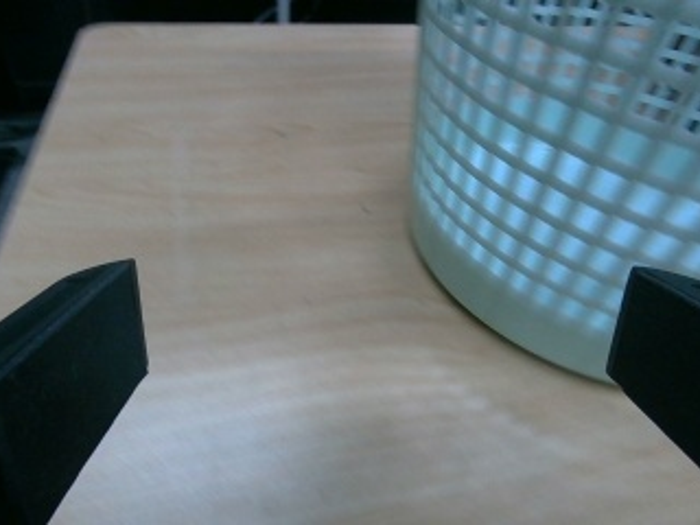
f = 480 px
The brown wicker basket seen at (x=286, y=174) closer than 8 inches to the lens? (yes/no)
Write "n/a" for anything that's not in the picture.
n/a
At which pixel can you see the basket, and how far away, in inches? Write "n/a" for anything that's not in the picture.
(x=613, y=165), 5.2 inches
